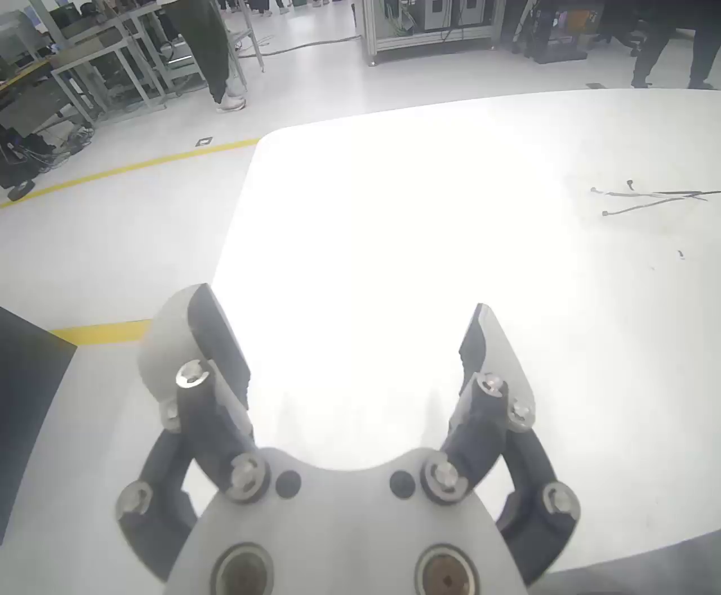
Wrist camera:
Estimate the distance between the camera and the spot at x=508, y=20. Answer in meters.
2.2
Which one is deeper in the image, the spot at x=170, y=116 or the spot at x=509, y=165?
spot at x=170, y=116
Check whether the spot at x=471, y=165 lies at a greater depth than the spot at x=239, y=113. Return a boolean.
False
